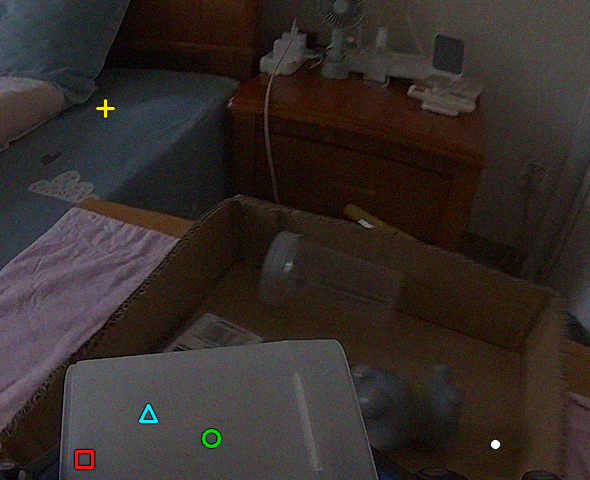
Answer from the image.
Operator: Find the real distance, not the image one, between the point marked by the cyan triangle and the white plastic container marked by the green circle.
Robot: ~15 millimetres
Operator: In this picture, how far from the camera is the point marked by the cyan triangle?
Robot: ~99 millimetres
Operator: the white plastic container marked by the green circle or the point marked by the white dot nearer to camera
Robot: the white plastic container marked by the green circle
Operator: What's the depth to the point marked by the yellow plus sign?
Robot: ~860 millimetres
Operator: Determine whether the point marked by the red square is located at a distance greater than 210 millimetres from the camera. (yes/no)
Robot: no
